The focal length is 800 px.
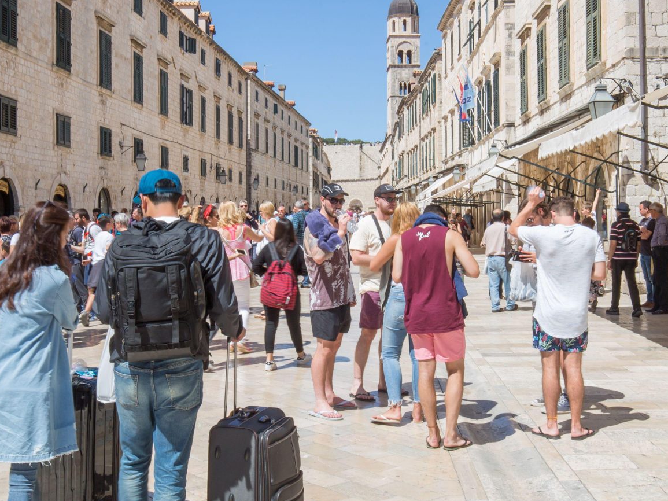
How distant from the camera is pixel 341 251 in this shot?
668 centimetres

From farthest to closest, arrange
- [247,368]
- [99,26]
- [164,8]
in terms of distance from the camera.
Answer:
[164,8] > [99,26] > [247,368]

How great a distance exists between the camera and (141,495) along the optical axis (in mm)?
3420

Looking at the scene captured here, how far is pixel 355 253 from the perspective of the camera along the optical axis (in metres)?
6.30

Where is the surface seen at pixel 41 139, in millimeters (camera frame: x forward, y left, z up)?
(21255, 7830, 2977)

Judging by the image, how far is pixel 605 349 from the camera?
30.6 feet

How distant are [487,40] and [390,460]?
24.6 meters

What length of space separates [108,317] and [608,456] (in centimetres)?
347

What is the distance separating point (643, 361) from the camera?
853cm

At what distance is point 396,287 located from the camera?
6249 millimetres

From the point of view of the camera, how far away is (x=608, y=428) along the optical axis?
5893mm

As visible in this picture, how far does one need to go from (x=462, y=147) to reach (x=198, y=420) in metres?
27.3

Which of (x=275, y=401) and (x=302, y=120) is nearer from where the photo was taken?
(x=275, y=401)

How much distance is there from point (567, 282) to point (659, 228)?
727 cm

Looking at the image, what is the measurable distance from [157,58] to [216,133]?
9041mm

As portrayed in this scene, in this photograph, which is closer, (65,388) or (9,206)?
(65,388)

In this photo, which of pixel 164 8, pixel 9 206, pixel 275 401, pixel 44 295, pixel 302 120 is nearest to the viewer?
pixel 44 295

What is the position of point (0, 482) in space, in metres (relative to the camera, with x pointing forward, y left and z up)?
(4.71, 1.97, -1.37)

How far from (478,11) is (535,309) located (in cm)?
2605

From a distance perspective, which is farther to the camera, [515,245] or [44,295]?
[515,245]

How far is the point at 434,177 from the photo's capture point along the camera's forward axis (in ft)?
140

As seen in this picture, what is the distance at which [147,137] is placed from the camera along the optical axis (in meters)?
29.9

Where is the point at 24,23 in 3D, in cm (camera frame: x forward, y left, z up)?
(2036, 793, 582)
